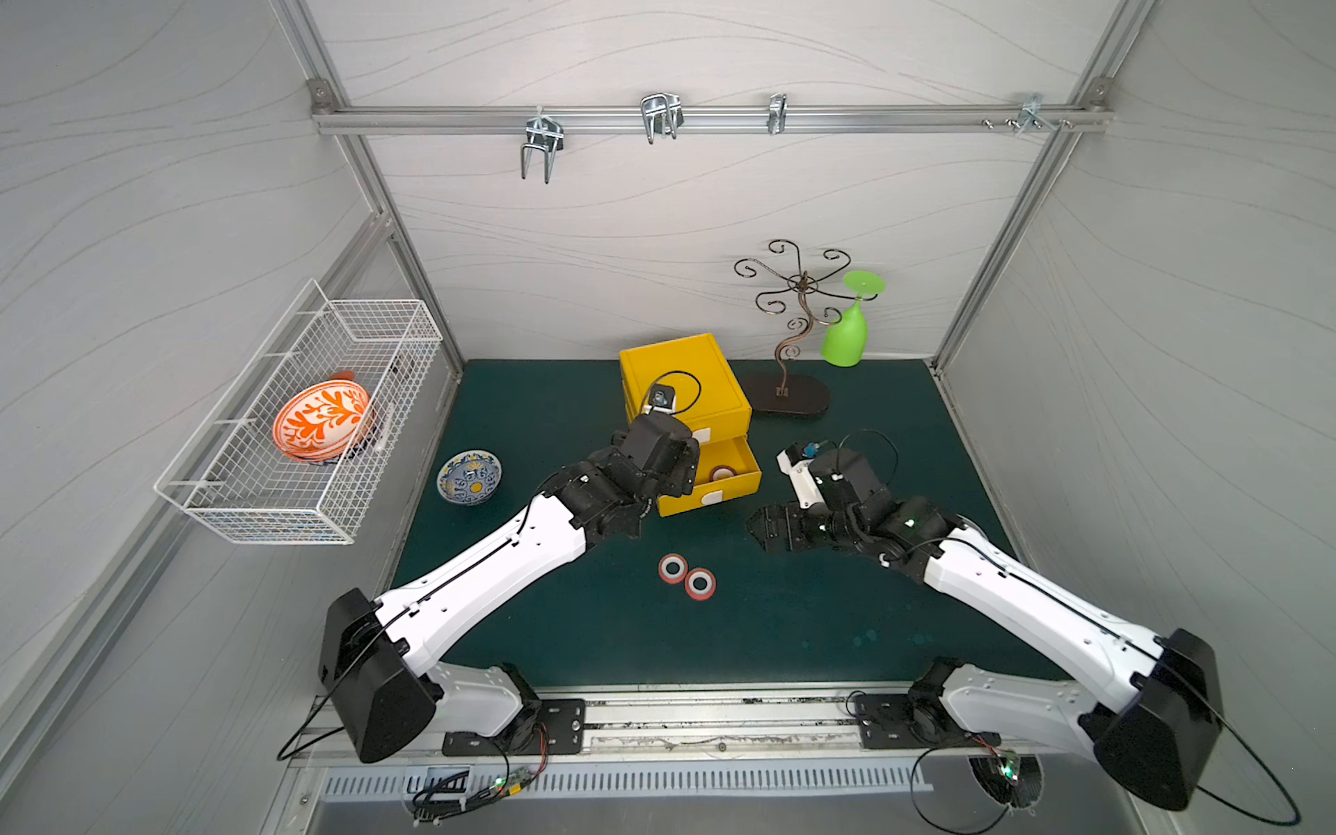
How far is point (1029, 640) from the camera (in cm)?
47.7
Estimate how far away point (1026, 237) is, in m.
0.98
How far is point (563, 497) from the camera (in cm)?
52.7
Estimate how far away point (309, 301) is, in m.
0.77
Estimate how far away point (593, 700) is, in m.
0.78
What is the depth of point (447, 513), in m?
0.96
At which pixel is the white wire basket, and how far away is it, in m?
(303, 441), 0.658 m
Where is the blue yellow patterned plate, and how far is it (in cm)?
(469, 478), 101.6 cm
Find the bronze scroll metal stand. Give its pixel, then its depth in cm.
(779, 392), 115.4 cm
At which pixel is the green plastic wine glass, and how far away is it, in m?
(843, 342), 0.975 m
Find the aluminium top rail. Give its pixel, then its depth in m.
(1091, 120), 0.806 m
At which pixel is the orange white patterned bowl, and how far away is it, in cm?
(321, 421), 68.3 cm
